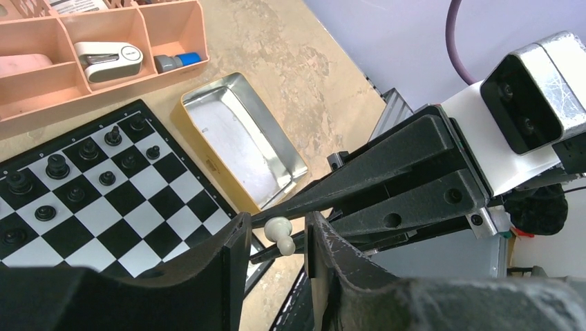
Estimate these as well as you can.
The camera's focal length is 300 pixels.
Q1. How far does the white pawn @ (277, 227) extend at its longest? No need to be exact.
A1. 2 cm

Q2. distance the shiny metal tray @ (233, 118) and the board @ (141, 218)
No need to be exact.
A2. 20 cm

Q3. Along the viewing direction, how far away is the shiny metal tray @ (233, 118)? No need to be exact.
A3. 46 cm

